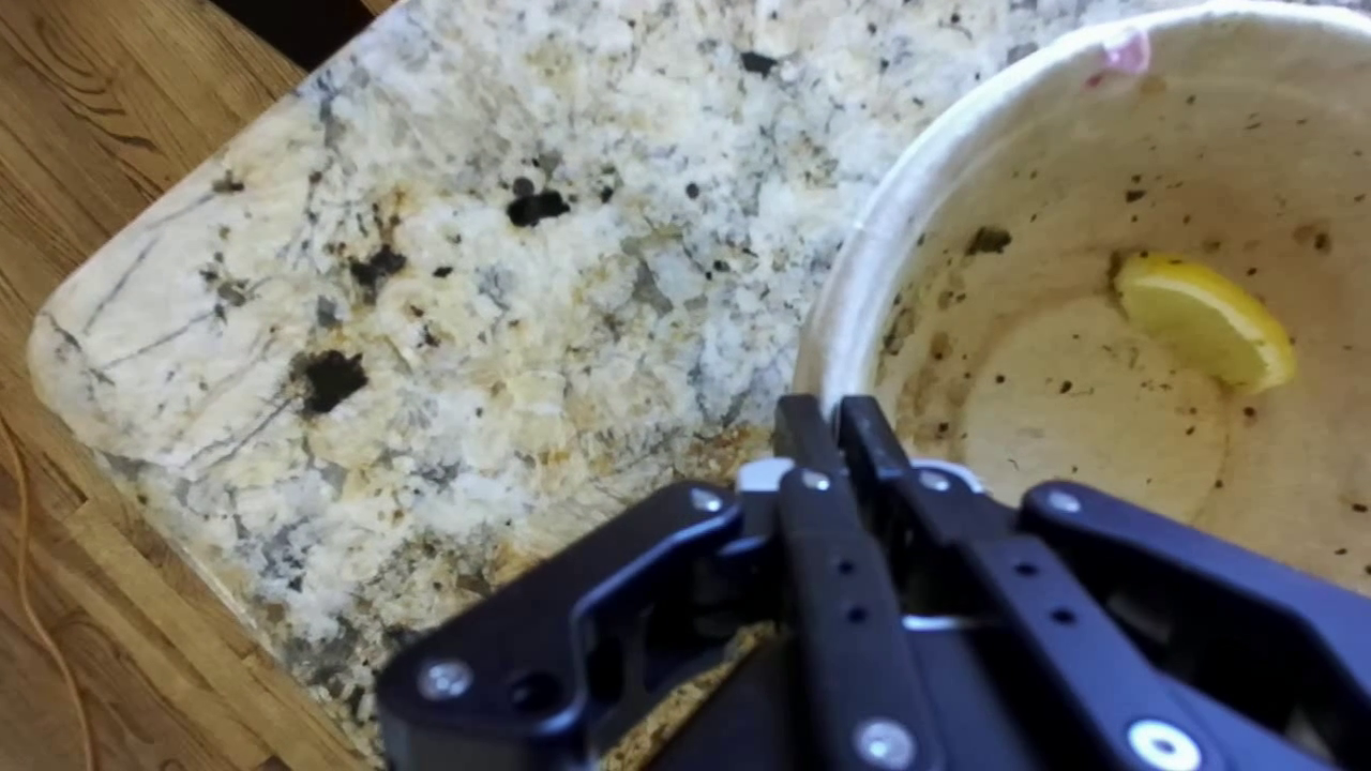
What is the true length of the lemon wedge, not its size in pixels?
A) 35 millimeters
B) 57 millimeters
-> B
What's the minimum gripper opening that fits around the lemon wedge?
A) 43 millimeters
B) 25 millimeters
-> B
